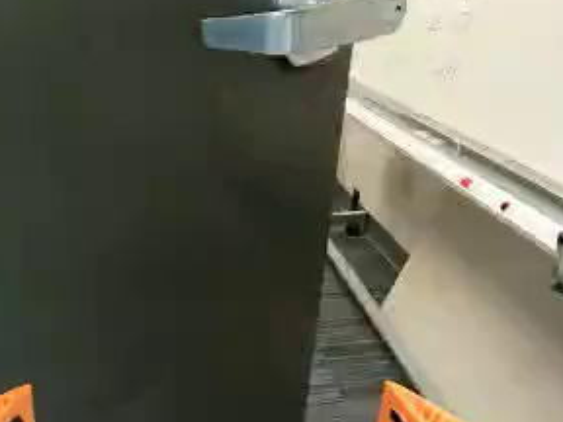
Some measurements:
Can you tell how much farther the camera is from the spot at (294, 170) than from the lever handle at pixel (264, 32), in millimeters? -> 145 millimetres.
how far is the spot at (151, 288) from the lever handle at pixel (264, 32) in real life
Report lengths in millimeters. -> 191 millimetres.
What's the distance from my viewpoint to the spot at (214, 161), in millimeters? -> 363 millimetres.
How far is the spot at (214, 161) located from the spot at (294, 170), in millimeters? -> 107 millimetres.
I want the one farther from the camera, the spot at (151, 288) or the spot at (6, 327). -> The spot at (151, 288).
